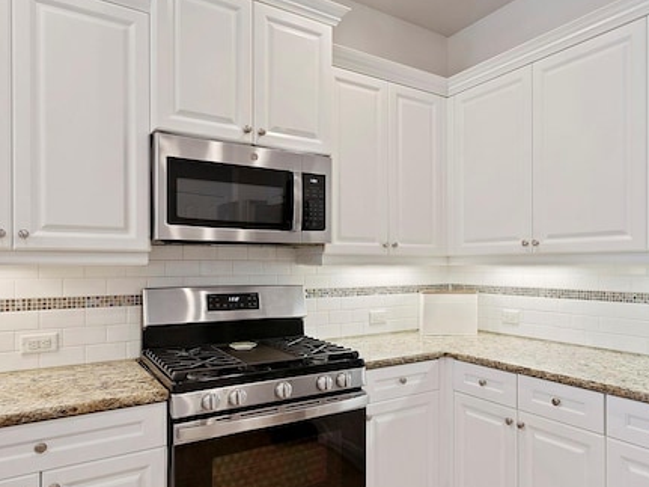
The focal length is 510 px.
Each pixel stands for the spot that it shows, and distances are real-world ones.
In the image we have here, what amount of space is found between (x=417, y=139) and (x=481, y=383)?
135 centimetres

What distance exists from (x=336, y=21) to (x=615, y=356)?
2.01m

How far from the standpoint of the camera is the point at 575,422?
1797mm

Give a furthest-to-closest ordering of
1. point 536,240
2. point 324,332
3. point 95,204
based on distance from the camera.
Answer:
point 324,332 → point 536,240 → point 95,204

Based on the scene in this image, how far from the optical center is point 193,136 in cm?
211

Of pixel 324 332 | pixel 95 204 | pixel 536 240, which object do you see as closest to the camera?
pixel 95 204

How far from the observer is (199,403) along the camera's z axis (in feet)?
5.77

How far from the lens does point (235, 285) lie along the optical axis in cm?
251

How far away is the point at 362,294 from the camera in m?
2.92

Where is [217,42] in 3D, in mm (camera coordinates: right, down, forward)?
(-420, -802, 2149)

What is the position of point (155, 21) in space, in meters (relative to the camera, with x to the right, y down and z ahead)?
(-0.63, -0.84, 2.06)

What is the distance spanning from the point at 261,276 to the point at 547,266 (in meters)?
1.48

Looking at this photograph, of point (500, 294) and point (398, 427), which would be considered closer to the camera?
point (398, 427)

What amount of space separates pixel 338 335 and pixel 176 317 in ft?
2.91

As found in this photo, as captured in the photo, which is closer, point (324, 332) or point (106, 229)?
point (106, 229)

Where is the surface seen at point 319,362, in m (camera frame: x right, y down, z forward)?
(-0.01, 0.48, 2.02)

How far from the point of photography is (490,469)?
2.17 m

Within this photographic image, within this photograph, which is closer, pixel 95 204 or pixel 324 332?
pixel 95 204

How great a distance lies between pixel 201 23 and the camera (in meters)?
2.12

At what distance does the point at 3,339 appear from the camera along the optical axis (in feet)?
6.81

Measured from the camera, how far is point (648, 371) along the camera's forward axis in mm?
1857

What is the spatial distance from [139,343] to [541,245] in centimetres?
188

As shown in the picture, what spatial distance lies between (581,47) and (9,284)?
8.36 ft
